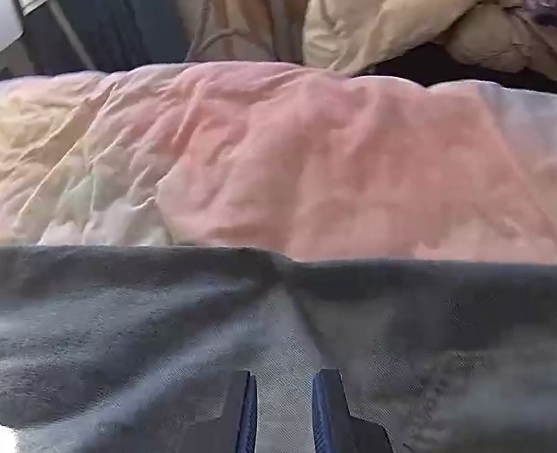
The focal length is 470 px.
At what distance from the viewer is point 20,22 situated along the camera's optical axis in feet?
3.873

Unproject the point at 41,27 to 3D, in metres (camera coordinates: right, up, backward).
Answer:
(-0.893, 0.774, -1.507)

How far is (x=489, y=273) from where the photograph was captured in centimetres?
23.3

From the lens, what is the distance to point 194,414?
234mm

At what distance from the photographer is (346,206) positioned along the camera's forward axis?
0.332 m

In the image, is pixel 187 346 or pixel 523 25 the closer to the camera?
pixel 187 346

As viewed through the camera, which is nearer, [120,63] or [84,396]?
[84,396]

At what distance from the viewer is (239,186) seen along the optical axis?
0.363 m

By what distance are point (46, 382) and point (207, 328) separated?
4.56 inches

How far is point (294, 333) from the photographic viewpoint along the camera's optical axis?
10.14 inches

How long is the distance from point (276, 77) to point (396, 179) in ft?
0.605

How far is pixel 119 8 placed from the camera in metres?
1.528

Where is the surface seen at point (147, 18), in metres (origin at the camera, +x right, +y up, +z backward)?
(-0.476, 0.769, -1.559)

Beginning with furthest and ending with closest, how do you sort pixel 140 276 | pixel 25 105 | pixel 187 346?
1. pixel 25 105
2. pixel 140 276
3. pixel 187 346

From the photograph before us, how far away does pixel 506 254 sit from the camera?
273mm

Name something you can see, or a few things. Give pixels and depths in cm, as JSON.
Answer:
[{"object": "pink duvet", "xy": [346, 155], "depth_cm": 36.0}]

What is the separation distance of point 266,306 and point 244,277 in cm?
2.6

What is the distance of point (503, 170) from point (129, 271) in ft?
0.908
